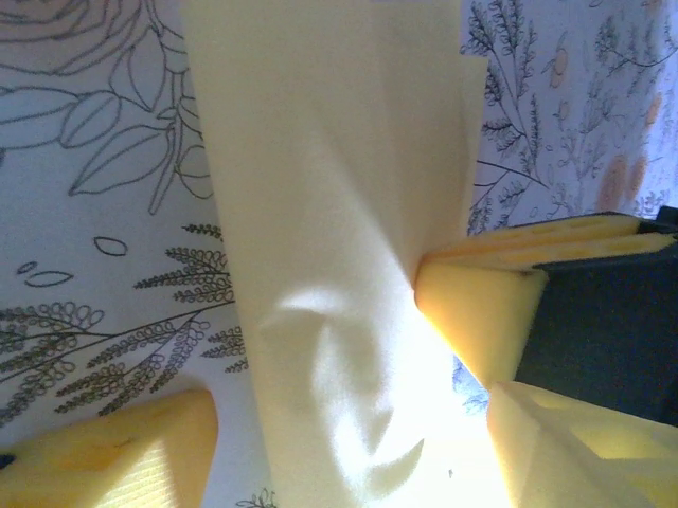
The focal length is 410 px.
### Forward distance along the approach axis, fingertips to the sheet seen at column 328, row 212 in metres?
around 0.023 m

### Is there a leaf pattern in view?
Yes, there is.

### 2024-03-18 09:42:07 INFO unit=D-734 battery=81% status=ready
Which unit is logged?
The logged unit is D-734.

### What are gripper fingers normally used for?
Grasping and holding things.

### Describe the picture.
A pale yellow strip of cloth or paper lies across a white surface printed with leaves and flowers, with yellow and black gripper parts at the edges and bright light near the bottom.

